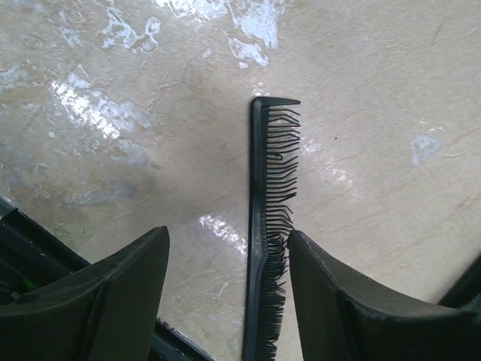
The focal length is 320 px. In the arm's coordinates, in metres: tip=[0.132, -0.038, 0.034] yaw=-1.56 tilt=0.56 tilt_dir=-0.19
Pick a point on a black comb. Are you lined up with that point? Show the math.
Black comb: at (273, 122)
Spot straight below the gripper: (223, 213)
Offset right in the image ≈ 0.027 m
Offset up in the image ≈ 0.049 m
Image right, in the arm's axes = (cos(yaw), sin(yaw)) = (cos(-1.56), sin(-1.56)) = (0.011, -1.000)
Image up, in the arm's axes = (-sin(yaw), cos(yaw)) = (1.000, 0.011)
Move = offset right * image right + offset up * image up = 0.027 * (0.011, -1.000) + 0.049 * (1.000, 0.011) = (0.049, -0.026) m
Goal = tip + move = (0.132, -0.038) + (0.049, -0.026) = (0.181, -0.064) m
Length of the move = sqrt(0.049^2 + (-0.026)^2) = 0.055 m
Lined up (within 0.02 m)? 0.055 >= 0.02, so no
